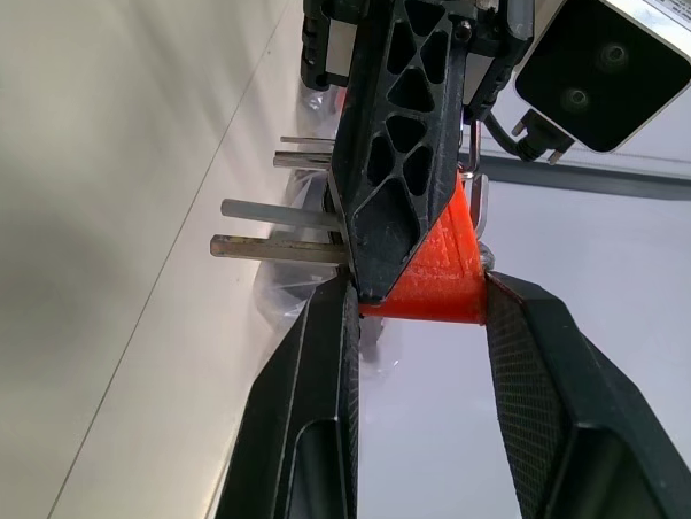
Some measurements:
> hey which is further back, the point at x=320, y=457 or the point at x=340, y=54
The more distant is the point at x=340, y=54.
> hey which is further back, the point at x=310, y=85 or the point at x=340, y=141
The more distant is the point at x=310, y=85.
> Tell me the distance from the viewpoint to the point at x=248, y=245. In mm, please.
Roughly 101 mm from the viewpoint.
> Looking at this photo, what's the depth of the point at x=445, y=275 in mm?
Looks like 93 mm.
